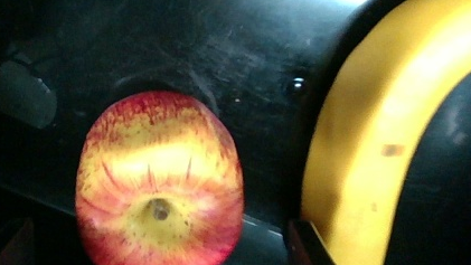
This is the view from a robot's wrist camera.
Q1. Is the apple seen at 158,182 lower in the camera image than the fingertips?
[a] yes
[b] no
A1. b

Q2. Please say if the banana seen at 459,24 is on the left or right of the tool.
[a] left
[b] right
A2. b

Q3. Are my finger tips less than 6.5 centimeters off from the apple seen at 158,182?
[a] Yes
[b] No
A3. a

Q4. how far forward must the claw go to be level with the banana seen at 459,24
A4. 0.6 inches.

